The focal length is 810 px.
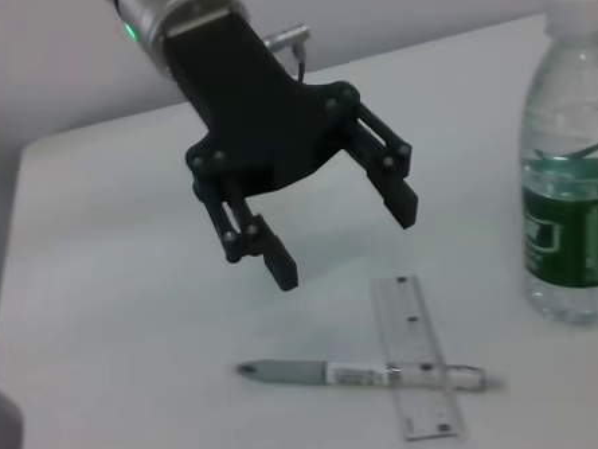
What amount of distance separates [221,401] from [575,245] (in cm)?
20.3

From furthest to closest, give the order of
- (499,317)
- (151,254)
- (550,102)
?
(151,254) → (499,317) → (550,102)

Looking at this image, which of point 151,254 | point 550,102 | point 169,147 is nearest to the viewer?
point 550,102

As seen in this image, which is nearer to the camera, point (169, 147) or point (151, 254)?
point (151, 254)

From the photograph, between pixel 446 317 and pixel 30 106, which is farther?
pixel 30 106

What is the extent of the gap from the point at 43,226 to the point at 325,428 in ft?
1.143

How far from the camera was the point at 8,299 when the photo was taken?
0.575 m

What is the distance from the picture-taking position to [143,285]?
55.6 cm

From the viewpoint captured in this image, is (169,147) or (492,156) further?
(169,147)

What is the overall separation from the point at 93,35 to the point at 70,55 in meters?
0.030

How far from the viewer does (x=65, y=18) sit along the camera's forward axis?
0.794 meters

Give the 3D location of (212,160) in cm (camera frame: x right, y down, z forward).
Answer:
(-4.0, -3.0, 38.6)

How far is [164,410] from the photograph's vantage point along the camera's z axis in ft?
1.449

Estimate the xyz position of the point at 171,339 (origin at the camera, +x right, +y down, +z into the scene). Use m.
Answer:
(-0.077, 0.070, 0.498)

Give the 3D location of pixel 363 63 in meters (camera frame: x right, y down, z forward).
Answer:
(0.068, -0.169, 0.858)

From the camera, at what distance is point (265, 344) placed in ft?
1.560

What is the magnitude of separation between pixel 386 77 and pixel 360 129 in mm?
424

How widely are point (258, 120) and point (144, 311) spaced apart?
7.56 inches

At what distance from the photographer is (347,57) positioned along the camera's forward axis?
891 millimetres

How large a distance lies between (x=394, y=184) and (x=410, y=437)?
12.7 centimetres

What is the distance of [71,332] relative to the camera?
52.3 centimetres

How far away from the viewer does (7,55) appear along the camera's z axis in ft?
2.583

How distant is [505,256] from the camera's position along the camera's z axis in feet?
1.669
